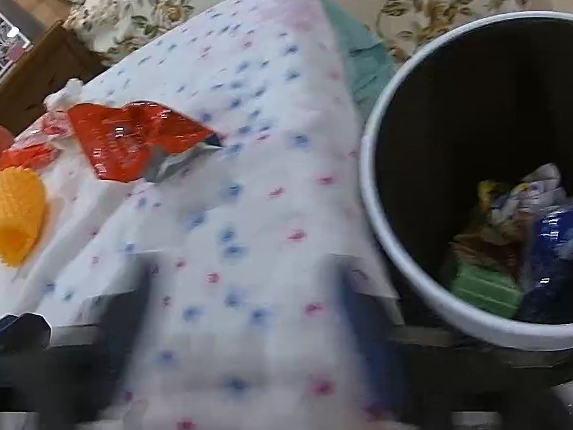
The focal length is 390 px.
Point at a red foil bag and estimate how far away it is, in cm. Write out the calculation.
Position in the image: (126, 143)
Opposite edges: (79, 143), (217, 139)
Span in the image = sqrt((217 - 79)**2 + (143 - 139)**2) = 138 px
Physical span ~ 8.5 cm
Depth = focal length * physical span / span in the image = 390 * 8.5 / 138 = 24.0 cm
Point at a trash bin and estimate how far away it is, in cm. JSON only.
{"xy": [515, 92], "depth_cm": 22.3}
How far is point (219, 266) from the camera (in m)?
0.181
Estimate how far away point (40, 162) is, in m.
0.387
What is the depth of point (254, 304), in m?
0.157
